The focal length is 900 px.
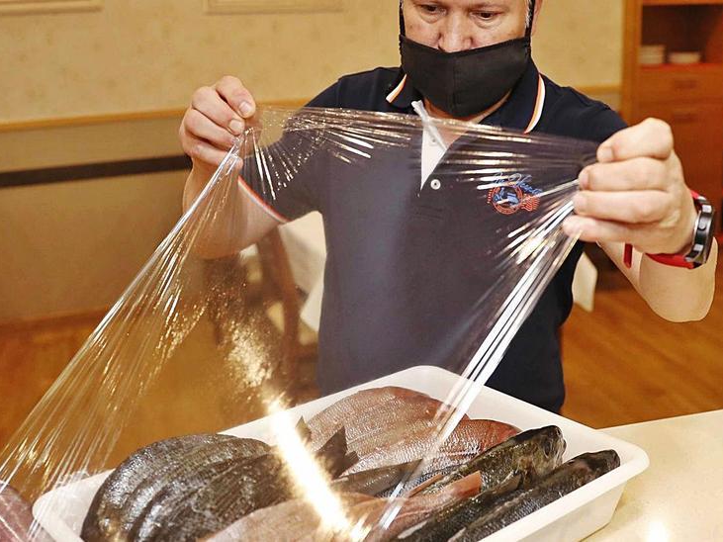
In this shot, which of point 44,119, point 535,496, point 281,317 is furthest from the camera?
point 44,119

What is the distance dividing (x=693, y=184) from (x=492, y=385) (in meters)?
4.25

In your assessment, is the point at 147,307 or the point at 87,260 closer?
the point at 147,307

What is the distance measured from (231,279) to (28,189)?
11.5 feet

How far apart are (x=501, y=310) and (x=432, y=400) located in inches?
5.2

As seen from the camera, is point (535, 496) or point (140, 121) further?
point (140, 121)

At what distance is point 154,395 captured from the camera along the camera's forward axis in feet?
3.70

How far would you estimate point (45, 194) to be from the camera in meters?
4.41

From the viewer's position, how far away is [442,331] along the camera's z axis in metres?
1.09

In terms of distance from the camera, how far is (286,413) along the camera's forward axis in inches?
42.8

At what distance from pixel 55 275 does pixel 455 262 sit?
12.3 ft

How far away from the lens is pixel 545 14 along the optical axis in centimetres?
473

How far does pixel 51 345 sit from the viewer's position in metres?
4.24

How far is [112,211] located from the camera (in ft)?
14.8

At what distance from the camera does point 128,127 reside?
4.41 meters

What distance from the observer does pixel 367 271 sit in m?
1.16

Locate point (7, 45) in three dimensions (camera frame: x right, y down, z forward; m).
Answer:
(-1.60, -1.02, 4.13)

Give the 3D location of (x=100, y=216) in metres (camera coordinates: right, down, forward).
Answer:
(-1.30, -0.27, 4.51)

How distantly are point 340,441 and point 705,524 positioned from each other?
1.55ft

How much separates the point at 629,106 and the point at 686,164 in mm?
496

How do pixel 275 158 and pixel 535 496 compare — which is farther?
pixel 275 158

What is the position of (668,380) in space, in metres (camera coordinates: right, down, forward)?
(1.21, 0.43, 3.51)

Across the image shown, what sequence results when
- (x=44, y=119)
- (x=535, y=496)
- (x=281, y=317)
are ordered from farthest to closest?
(x=44, y=119), (x=281, y=317), (x=535, y=496)
